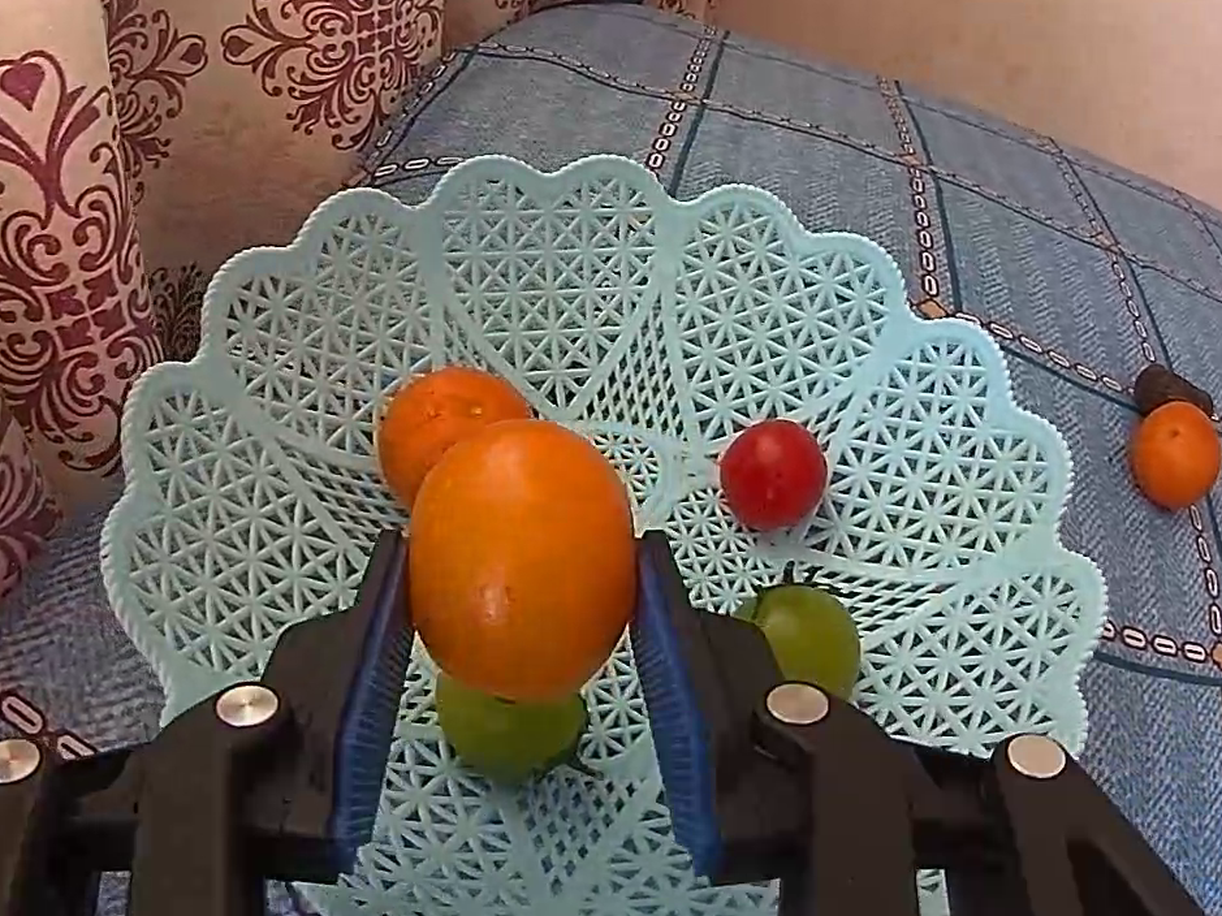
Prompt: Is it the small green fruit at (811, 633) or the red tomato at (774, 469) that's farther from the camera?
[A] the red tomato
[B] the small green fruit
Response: A

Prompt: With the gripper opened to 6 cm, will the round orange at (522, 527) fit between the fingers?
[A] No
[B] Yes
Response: B

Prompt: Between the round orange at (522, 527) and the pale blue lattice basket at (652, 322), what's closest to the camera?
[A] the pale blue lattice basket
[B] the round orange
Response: B

